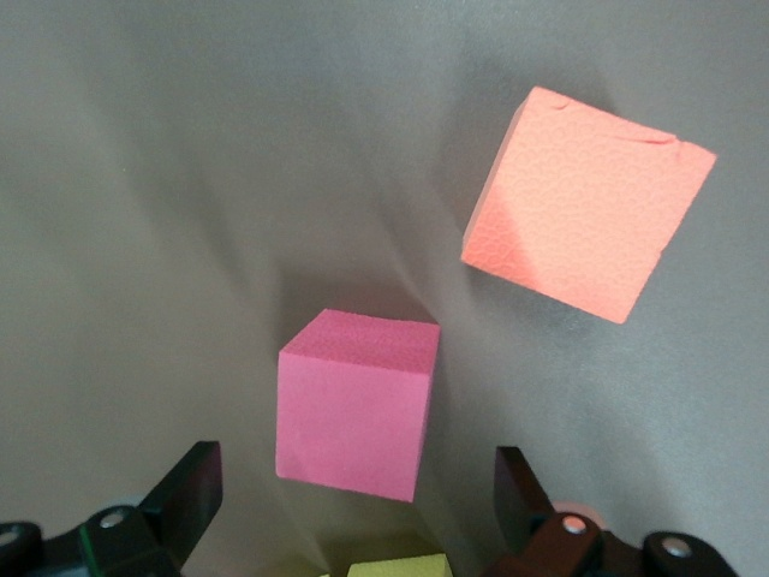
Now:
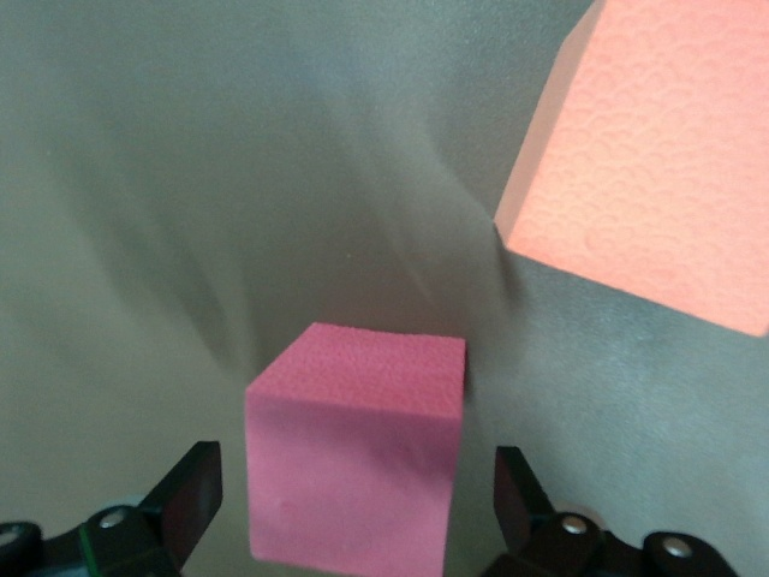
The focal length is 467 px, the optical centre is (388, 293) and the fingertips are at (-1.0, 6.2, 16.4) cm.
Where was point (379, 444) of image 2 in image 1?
[372, 393]
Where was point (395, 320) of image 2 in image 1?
[388, 309]
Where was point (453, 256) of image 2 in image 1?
[433, 264]
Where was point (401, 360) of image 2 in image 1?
[391, 337]
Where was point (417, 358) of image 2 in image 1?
[402, 336]
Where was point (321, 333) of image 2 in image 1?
[331, 316]
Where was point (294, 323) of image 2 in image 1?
[310, 309]
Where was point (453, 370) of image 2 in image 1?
[428, 346]
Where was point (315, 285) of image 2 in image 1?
[328, 280]
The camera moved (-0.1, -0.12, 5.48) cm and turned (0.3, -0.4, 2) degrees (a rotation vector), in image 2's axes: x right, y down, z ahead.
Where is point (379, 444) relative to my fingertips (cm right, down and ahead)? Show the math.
In image 1: (372, 393)
Lens distortion: small
Without the rotation = (372, 393) rotated by (-0.3, 0.4, -2) degrees = (379, 396)
Disparity in y = 396 − 444 = -48 px
Pixels from centre = 396 − 293 = 103 px
Depth = (focal length × move down − pixels from centre × move ahead) / disparity = (467 × (-0.12) − 103 × 5.48) / (-48) = (-56.04 − 564.44) / (-48) = -620.48 / (-48) = 12.9 cm
Right of the camera = (x − centre x) × depth / focal length = (379 − 388) × 12.9 / 467 = -0.2 cm
Down from the camera = (y − centre y) × depth / focal length = (444 − 293) × 12.9 / 467 = 4.2 cm
Offset = (right, down, depth) − fingertips = (-0.2, 4.2, 12.9) − (-1.0, 6.2, 16.4) = (0.8, -2.0, -3.5) cm
If I closed now, would that point be between the fingertips? no
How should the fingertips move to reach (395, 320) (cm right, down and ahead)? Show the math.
In image 1: (388, 309)
Lens distortion: small
Without the rotation = (388, 309) rotated by (-0.3, 0.4, -2) degrees = (392, 311)
Disparity in y = 311 − 320 = -9 px, too small to triangulate
Depth ≈ 17.9 cm
Right of the camera = (x − centre x) × depth / focal length = (395 − 388) × 17.9 / 467 = 0.3 cm
Down from the camera = (y − centre y) × depth / focal length = (320 − 293) × 17.9 / 467 = 1.0 cm
Offset = (right, down, depth) − fingertips = (0.3, 1.0, 17.9) − (-1.0, 6.2, 16.4) = (1.3, -5.2, 1.5) cm
If I closed now, would that point be between the fingertips? no
